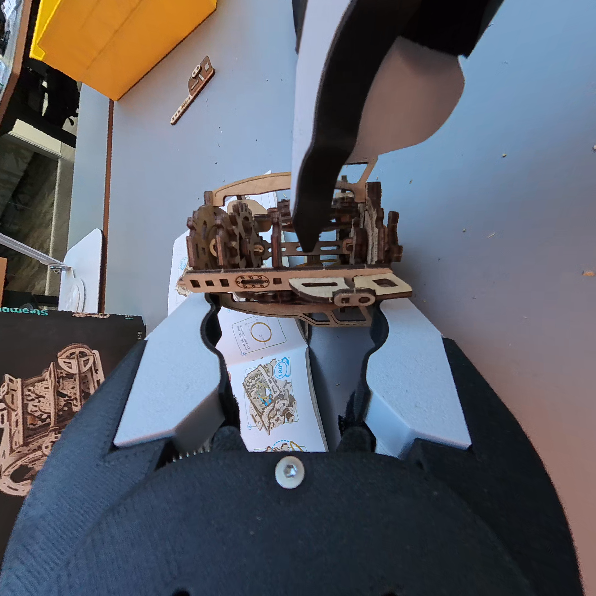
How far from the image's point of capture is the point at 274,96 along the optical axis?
0.23 metres

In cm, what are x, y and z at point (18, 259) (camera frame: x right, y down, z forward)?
(-456.5, -62.2, 408.8)

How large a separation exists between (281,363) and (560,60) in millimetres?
220

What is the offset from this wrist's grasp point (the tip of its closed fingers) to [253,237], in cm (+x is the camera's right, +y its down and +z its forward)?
(-2.0, -1.4, -3.6)

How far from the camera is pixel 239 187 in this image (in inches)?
4.52

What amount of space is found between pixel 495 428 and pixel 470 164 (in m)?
0.14

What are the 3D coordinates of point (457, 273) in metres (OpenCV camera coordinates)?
(0.084, -0.013, 0.133)

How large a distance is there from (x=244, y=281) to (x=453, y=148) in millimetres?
140

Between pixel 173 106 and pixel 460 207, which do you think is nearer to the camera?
pixel 460 207

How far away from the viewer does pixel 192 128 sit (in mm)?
293

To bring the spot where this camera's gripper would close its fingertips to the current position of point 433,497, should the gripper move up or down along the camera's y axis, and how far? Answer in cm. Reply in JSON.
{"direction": "down", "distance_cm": 5.1}

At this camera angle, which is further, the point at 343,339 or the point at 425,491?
the point at 343,339

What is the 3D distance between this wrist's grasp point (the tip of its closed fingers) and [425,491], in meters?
0.12

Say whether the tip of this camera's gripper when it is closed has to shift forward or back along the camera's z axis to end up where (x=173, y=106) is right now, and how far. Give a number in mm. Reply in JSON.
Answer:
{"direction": "forward", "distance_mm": 173}

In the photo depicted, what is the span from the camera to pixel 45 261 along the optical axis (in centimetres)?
40.7

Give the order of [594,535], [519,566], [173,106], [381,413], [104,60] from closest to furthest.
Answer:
[519,566], [381,413], [594,535], [173,106], [104,60]

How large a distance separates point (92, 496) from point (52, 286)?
13.788 ft

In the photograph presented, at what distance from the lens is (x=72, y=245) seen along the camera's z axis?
47.2 centimetres

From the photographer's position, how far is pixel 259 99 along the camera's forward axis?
0.23 metres

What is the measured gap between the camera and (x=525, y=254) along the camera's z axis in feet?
0.39

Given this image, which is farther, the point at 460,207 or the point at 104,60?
the point at 104,60

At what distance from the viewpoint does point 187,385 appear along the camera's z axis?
7.2cm

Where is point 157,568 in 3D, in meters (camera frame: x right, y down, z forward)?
(-0.022, 0.042, 0.039)

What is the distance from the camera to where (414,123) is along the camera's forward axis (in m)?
0.09

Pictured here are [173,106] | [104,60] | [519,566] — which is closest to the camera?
[519,566]

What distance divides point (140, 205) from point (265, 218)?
0.991ft

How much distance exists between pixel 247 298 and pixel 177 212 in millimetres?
224
